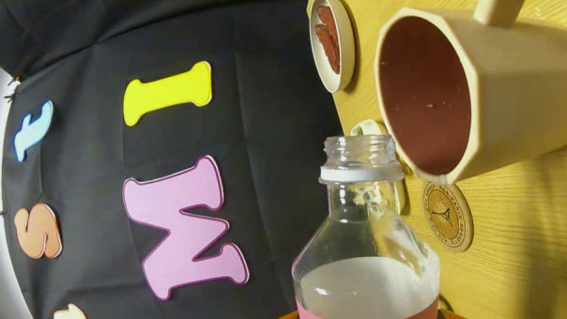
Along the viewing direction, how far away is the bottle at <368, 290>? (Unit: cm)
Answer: The depth is 9.0 centimetres.
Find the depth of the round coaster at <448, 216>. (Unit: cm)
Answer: 30.4 centimetres.
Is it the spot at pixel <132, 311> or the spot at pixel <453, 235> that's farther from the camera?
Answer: the spot at pixel <132, 311>
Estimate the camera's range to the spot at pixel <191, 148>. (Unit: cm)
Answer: Somewhere near 80.4 centimetres.
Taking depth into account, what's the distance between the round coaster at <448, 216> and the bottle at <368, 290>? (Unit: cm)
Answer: Somewhere around 26.7 centimetres.
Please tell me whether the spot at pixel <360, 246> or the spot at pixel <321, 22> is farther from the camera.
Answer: I think the spot at pixel <321, 22>.
